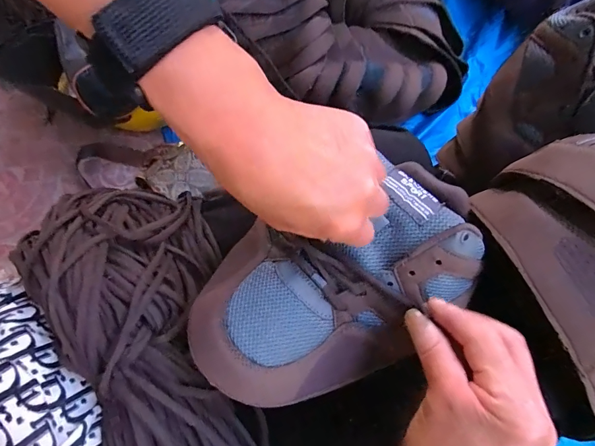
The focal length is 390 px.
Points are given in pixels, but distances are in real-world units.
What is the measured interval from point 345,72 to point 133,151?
44.2 cm

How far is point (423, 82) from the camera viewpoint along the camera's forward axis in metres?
0.746

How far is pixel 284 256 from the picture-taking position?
0.849ft

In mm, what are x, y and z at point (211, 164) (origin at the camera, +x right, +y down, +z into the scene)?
(-39, -26, 176)

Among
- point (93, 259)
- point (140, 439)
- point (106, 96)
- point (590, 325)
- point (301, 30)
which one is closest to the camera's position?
point (590, 325)

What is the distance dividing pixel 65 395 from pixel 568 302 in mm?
330

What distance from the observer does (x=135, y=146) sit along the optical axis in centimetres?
78.3

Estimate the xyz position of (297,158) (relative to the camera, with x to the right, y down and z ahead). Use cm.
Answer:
(0.0, -2.9, 17.7)

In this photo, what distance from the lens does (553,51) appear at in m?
0.307

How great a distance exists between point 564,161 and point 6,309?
1.336 ft

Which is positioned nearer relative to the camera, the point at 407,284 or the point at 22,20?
the point at 407,284

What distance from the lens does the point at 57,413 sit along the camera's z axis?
0.261 m

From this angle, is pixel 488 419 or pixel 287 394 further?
pixel 287 394

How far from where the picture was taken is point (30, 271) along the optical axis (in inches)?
11.38

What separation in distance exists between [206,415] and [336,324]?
11.0cm

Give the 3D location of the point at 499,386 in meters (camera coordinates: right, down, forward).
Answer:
(0.095, 0.077, 0.185)

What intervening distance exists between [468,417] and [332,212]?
0.383 ft

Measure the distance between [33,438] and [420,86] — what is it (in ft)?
2.472

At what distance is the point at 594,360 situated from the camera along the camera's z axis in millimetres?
226

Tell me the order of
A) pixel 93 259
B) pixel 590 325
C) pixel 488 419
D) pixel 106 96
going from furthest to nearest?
pixel 106 96 → pixel 93 259 → pixel 590 325 → pixel 488 419

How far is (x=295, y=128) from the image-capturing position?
17.9cm

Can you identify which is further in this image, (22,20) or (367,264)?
(22,20)

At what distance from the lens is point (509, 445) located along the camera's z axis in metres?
0.179
